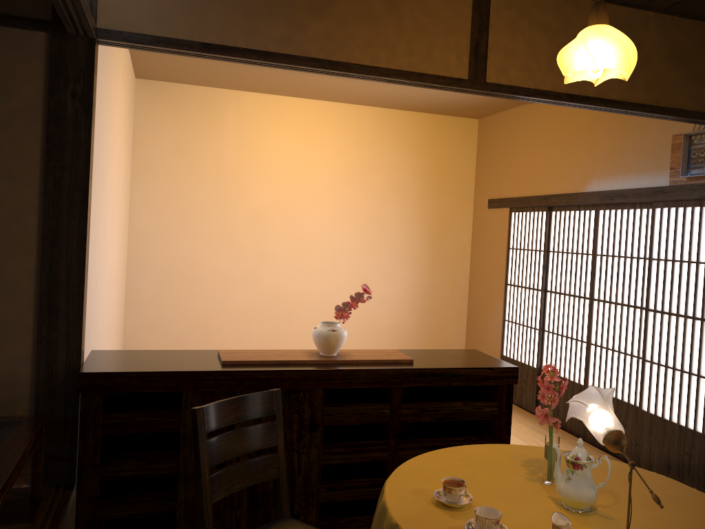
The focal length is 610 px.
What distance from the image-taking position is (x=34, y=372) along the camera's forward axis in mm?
2705

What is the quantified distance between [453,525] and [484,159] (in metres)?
5.48

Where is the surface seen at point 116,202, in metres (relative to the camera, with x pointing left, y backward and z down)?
(1.78, -4.61, -0.34)

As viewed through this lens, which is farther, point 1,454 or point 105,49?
point 105,49

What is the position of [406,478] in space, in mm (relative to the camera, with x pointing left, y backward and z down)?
(-211, -2387, 905)

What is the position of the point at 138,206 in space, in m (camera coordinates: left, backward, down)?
(2.16, -6.14, -0.40)

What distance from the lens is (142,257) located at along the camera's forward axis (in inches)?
243

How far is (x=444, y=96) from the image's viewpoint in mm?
6113

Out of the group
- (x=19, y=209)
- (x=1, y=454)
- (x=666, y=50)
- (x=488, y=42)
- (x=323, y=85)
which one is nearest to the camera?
(x=1, y=454)

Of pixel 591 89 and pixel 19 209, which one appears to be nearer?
pixel 19 209

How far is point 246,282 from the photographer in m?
6.48

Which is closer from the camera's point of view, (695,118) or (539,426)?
(695,118)

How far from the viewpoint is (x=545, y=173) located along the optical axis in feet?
19.2

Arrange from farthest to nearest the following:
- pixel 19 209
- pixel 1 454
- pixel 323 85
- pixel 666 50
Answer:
pixel 323 85 > pixel 666 50 > pixel 19 209 > pixel 1 454

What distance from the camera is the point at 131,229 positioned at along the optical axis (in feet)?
20.1

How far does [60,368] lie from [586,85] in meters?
3.10

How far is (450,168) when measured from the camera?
7.11 m

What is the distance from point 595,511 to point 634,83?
2.47 meters

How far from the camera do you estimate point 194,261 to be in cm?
631

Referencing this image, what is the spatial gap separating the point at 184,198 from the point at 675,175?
4459 mm

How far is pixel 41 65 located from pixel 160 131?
3571 millimetres

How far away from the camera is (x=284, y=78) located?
5774 millimetres

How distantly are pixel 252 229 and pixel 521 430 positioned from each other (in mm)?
3312
